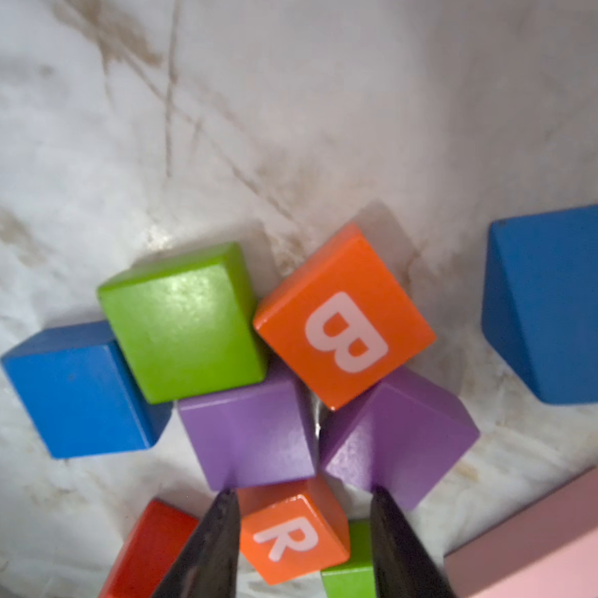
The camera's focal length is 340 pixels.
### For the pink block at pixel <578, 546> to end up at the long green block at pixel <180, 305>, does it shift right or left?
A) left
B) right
A

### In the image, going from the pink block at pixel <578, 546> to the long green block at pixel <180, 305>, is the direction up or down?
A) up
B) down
A

